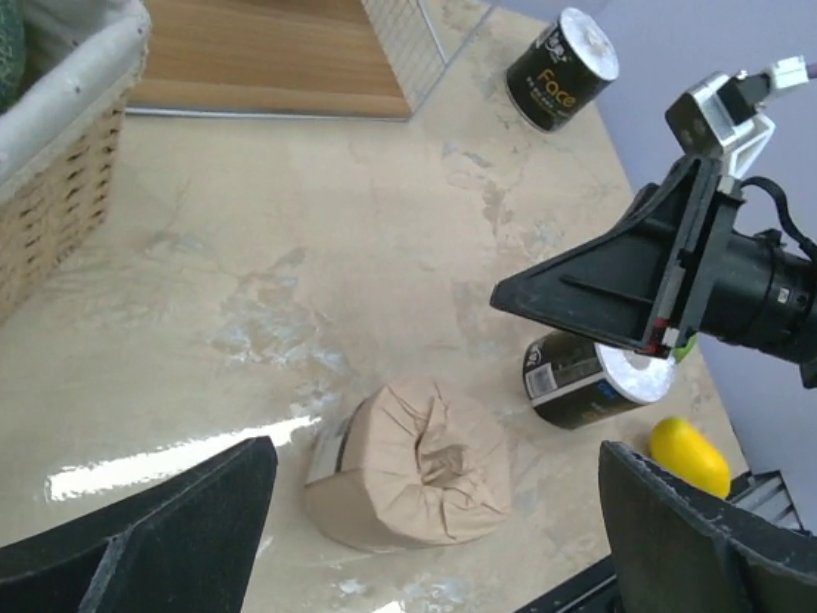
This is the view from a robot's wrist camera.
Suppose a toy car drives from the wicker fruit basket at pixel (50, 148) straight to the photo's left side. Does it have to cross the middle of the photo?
no
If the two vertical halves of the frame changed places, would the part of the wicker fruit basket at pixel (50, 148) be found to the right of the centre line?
yes
